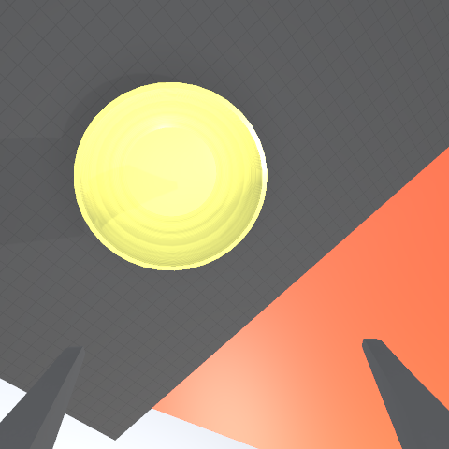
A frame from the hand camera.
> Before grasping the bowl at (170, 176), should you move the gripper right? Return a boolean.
False
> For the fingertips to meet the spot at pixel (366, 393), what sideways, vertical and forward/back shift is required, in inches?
6.0 inches right, 9.3 inches down and 6.0 inches forward
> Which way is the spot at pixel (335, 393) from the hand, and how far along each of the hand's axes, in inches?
4.6 inches right, 9.0 inches down and 5.8 inches forward
